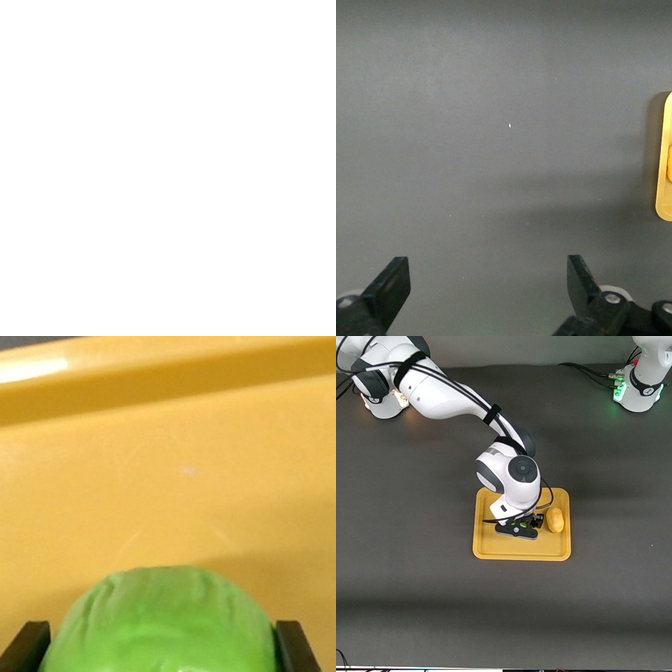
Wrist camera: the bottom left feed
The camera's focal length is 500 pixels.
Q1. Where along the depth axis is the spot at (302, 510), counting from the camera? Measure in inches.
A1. 8.2 inches

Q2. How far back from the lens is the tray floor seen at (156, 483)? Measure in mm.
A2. 211 millimetres

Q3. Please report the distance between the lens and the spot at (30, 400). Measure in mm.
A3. 197 millimetres

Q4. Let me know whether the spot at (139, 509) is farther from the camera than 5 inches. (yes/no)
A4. Yes

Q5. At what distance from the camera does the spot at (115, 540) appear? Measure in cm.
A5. 21.3 centimetres

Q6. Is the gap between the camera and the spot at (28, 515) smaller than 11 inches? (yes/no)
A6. Yes

